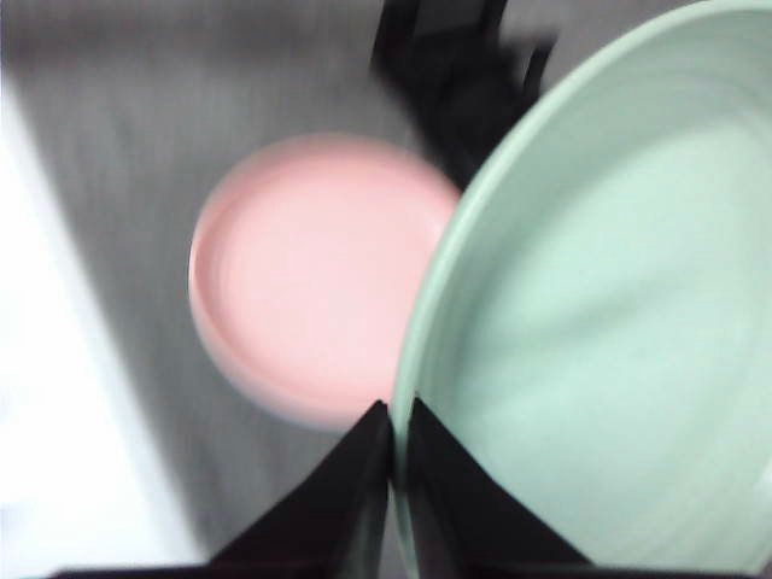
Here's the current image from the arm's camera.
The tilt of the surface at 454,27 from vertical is 31 deg.
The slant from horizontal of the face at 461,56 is 20 deg.
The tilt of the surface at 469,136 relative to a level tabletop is 12 deg.
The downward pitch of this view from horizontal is 64 deg.
